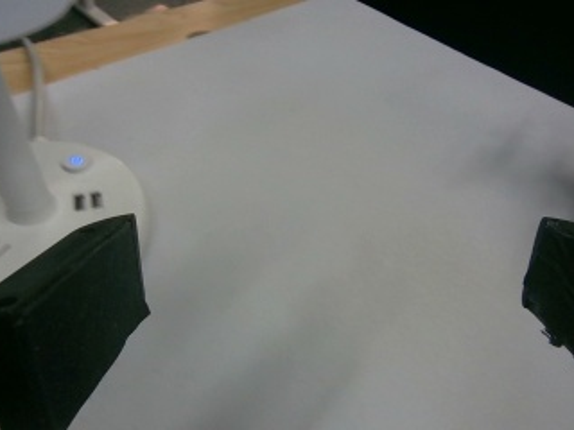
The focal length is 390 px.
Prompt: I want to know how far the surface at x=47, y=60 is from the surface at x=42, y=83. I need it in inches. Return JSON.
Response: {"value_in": 2.8}

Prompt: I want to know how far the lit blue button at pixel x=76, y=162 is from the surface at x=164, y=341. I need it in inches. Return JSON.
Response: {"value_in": 4.8}

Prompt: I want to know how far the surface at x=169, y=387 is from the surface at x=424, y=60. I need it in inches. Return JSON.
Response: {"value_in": 18.4}

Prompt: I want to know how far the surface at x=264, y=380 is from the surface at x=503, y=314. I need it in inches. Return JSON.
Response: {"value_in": 6.7}

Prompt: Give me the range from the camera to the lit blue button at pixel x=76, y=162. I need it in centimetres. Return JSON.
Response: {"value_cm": 23.8}

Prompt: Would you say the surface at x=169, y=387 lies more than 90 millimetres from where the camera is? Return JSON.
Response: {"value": true}

